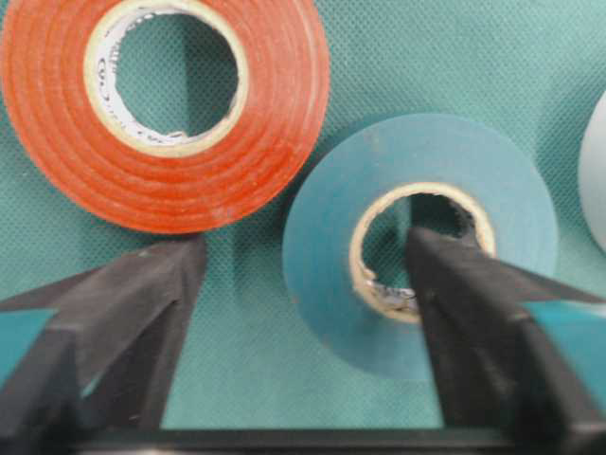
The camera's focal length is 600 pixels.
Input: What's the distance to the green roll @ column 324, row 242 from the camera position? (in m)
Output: 0.150 m.
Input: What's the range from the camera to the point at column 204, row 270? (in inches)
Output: 6.6 in.
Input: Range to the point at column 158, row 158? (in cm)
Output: 14.1 cm.
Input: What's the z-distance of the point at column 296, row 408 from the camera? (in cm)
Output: 17.9 cm.
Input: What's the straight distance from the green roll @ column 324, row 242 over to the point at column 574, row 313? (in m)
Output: 0.065 m.
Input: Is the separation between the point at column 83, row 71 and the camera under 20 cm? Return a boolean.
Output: True
